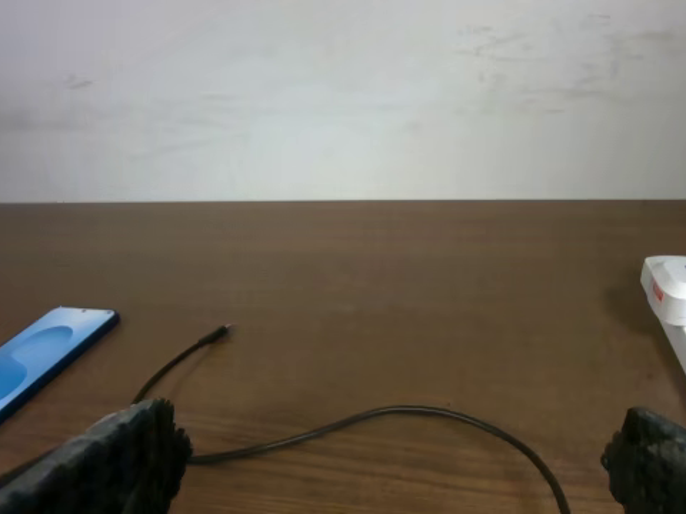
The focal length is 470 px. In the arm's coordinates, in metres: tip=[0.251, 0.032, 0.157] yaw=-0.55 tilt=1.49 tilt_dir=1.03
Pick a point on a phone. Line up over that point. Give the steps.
Phone: pixel (2, 380)
Going straight down, the gripper lands: below the picture
Error right in the picture ≈ -0.328 m
Error up in the picture ≈ 0.199 m
Picture right, in the arm's axes = (cos(yaw), sin(yaw)) = (cos(-0.55), sin(-0.55)) = (0.853, -0.523)
Picture up, in the arm's axes = (-sin(yaw), cos(yaw)) = (0.523, 0.853)
Move = error right × picture right + error up × picture up = -0.328 × (0.853, -0.523) + 0.199 × (0.523, 0.853) = (-0.176, 0.341) m
New position = tip + move = (0.251, 0.032) + (-0.176, 0.341) = (0.075, 0.373) m
Distance to move = √((-0.176)² + 0.341²) = 0.384 m
Already lined up (within 0.02 m)? 0.384 ≥ 0.02, so no
